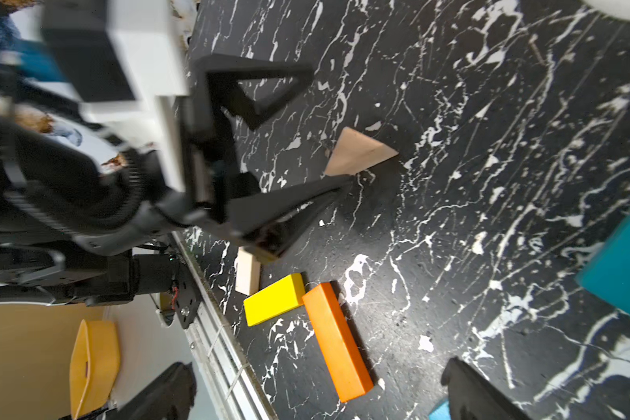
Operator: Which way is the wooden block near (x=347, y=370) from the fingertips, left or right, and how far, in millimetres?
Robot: Right 22 millimetres.
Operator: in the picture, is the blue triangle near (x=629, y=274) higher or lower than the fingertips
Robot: Higher.
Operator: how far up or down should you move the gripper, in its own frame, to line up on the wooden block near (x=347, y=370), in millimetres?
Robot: Down 111 millimetres.
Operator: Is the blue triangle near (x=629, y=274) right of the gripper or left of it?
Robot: Right.
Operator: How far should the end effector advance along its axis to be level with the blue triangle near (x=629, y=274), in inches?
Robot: Roughly 1.2 inches.
